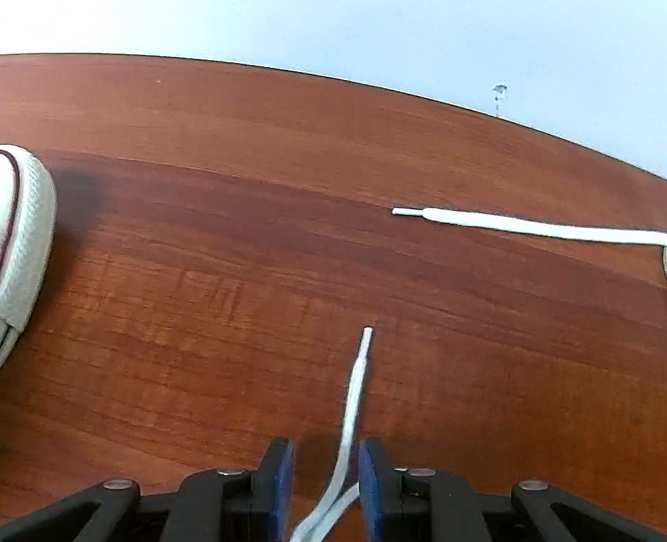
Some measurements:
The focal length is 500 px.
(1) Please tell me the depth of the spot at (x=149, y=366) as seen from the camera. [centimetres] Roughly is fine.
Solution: approx. 19 cm
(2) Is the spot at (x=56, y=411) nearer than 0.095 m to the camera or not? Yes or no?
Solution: no
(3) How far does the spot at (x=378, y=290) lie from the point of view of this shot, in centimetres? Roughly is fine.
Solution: approx. 22 cm
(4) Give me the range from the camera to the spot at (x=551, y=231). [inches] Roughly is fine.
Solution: approx. 10 in
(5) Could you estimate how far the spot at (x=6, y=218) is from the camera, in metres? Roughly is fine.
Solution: approx. 0.18 m
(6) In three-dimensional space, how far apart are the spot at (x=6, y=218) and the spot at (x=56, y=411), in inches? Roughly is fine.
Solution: approx. 3 in
